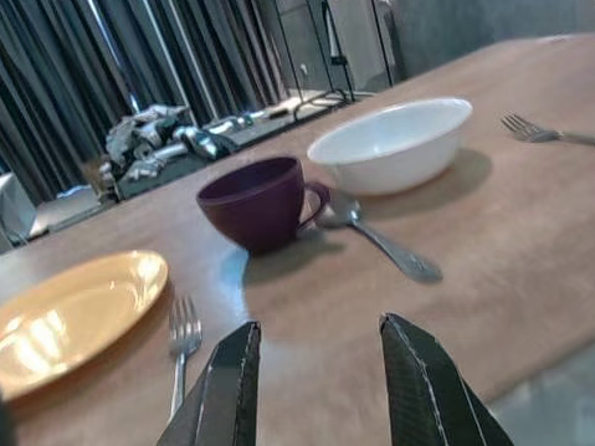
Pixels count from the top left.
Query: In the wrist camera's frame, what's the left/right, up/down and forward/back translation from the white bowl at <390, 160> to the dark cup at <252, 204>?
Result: left: 115mm, down: 40mm and back: 25mm
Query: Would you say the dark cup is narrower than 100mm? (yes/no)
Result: yes
